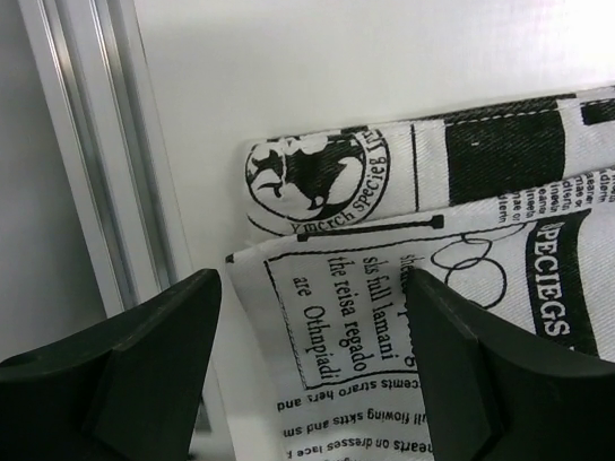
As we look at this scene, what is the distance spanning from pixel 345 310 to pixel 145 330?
0.230ft

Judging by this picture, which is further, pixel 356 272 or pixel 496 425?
pixel 356 272

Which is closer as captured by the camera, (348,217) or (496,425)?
(496,425)

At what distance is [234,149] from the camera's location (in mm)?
143

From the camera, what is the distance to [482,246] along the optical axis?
134mm

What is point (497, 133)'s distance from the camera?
124 mm

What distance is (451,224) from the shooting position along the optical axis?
132mm

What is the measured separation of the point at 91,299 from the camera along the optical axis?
0.233m

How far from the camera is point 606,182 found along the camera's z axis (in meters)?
0.125

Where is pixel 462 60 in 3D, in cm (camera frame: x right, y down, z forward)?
(4.5, -4.9, 12.2)

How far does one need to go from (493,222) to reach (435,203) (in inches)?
0.75

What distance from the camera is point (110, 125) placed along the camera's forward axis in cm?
15.5

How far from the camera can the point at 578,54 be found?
0.117m

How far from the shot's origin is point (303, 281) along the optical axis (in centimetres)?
14.3

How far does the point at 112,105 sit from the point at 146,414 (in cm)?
10.5

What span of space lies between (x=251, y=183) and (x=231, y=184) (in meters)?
0.010

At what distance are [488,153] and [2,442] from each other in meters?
0.126

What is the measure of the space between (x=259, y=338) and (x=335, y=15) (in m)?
0.107

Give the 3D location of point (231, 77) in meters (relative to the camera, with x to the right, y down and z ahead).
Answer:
(-0.023, -0.047, 0.135)

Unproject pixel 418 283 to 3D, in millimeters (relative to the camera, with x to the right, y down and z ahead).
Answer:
(33, 15, 126)

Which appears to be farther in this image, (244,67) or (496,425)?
(244,67)
